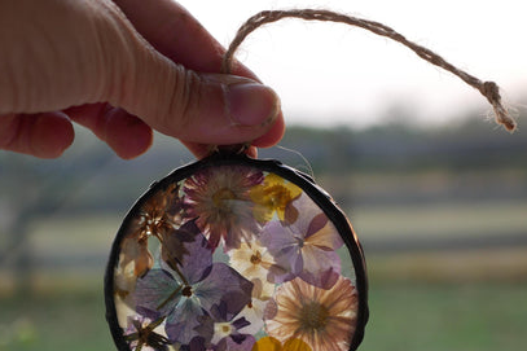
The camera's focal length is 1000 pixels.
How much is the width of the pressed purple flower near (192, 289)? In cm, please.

3.4 centimeters

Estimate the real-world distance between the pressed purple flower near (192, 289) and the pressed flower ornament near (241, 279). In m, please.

About 0.015 meters.

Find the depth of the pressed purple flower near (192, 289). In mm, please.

I'd estimate 301 millimeters.

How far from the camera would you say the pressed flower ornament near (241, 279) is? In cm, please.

I'd say 29.9 centimeters.

